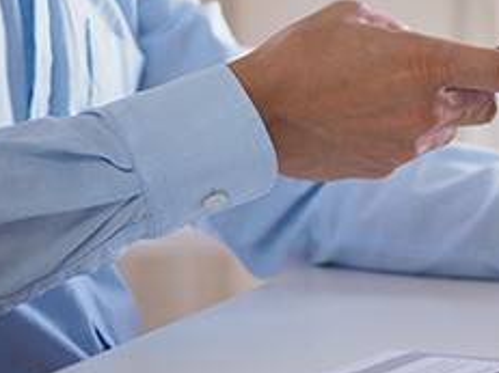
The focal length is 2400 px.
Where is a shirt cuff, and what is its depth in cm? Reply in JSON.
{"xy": [195, 147], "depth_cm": 137.3}
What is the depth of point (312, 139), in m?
1.383
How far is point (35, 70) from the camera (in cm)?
163.1
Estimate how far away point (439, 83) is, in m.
1.364
